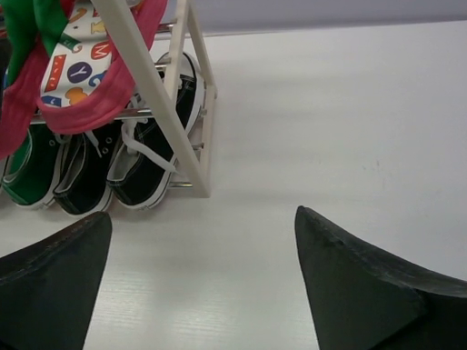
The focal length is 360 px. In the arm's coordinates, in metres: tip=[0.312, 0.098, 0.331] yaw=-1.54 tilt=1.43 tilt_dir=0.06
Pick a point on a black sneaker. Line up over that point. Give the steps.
Black sneaker: pixel (143, 169)
Going straight down, the gripper lands at: (262, 329)
Offset right in the picture ≈ -0.123 m
Offset up in the picture ≈ 0.170 m
Picture right, in the arm's axes = (cos(yaw), sin(yaw)) = (cos(-1.54), sin(-1.54)) = (0.031, -1.000)
Picture up, in the arm's axes = (-sin(yaw), cos(yaw)) = (1.000, 0.031)
Move = offset right × picture right + offset up × picture up = -0.123 × (0.031, -1.000) + 0.170 × (1.000, 0.031) = (0.166, 0.128) m
Target = tip + move = (0.312, 0.098) + (0.166, 0.128) = (0.478, 0.226) m
Length of the move = √(0.166² + 0.128²) = 0.210 m
Lined up already (within 0.02 m)? 0.210 ≥ 0.02, so no
